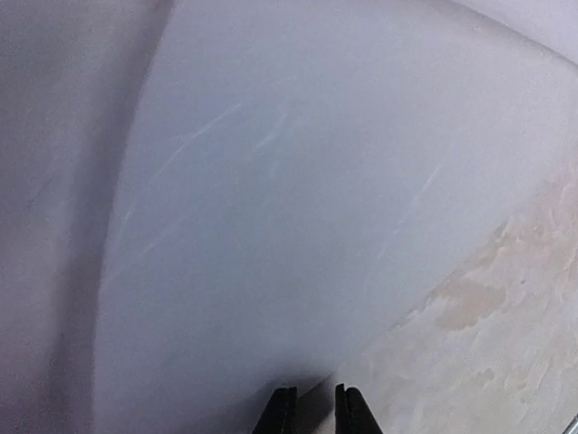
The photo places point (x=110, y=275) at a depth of 8.4 cm.
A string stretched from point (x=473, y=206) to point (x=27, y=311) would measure 12.7 cm.
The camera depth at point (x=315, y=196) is 9.4 cm.
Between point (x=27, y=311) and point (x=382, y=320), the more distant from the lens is point (x=382, y=320).
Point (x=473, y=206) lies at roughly 10.7 cm from the camera.
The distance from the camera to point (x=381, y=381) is 10.4 cm.
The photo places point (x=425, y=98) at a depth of 10.0 cm.
